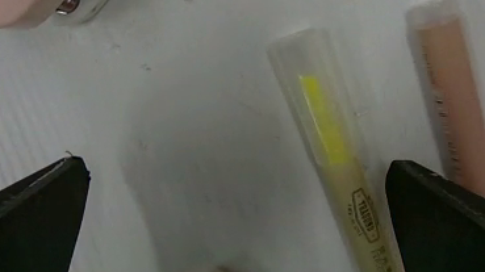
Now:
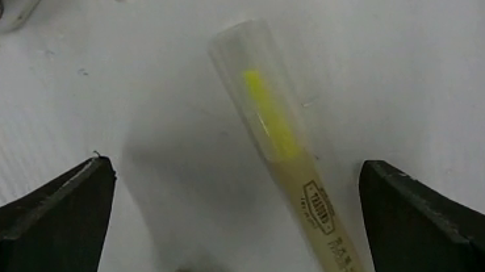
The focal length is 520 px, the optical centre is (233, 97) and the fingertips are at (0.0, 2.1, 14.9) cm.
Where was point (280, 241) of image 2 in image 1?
[321, 244]
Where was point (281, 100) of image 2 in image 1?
[336, 107]
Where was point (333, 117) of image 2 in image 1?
[386, 127]
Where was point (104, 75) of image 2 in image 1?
[166, 71]
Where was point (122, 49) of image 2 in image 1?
[186, 47]
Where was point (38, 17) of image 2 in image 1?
[109, 12]
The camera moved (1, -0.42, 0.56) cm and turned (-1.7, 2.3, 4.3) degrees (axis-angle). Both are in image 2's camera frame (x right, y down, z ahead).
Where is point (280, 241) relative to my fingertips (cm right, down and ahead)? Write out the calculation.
Match in image 1: (321, 244)
Lens distortion: small
Without the rotation = (321, 244) rotated by (1.7, -2.3, -4.3) degrees = (309, 221)
Parallax in x = 309 - 280 = 29 px
Pixels from centre = 309 - 233 = 76 px
Depth = (focal length * move right - pixels from centre * move ahead) / parallax = (520 * 1 - 76 * 0.56) / 29 = (520 - 42.56) / 29 = 477.44 / 29 = 16.5 cm
Right of the camera = (x - centre x) * depth / focal length = (280 - 233) * 16.5 / 520 = 1.5 cm
Down from the camera = (y - centre y) * depth / focal length = (241 - 97) * 16.5 / 520 = 4.6 cm
From the fingertips = (right, down, depth) - fingertips = (1.5, 4.6, 16.5) - (0.0, 2.1, 14.9) = (1.5, 2.5, 1.6) cm
Between the fingers? no
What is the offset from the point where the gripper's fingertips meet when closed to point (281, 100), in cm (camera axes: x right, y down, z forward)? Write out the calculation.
Match in image 1: (336, 107)
Lens distortion: small
Without the rotation = (336, 107) rotated by (1.7, -2.3, -4.3) degrees = (314, 85)
Parallax in x = 314 - 281 = 33 px
Pixels from centre = 314 - 233 = 81 px
Depth = (focal length * move right - pixels from centre * move ahead) / parallax = (520 * 1 - 81 * 0.56) / 33 = (520 - 45.36) / 33 = 474.64 / 33 = 14.4 cm
Right of the camera = (x - centre x) * depth / focal length = (281 - 233) * 14.4 / 520 = 1.3 cm
Down from the camera = (y - centre y) * depth / focal length = (100 - 97) * 14.4 / 520 = 0.1 cm
From the fingertips = (right, down, depth) - fingertips = (1.3, 0.1, 14.4) - (0.0, 2.1, 14.9) = (1.3, -2.0, -0.5) cm
Between the fingers? maybe
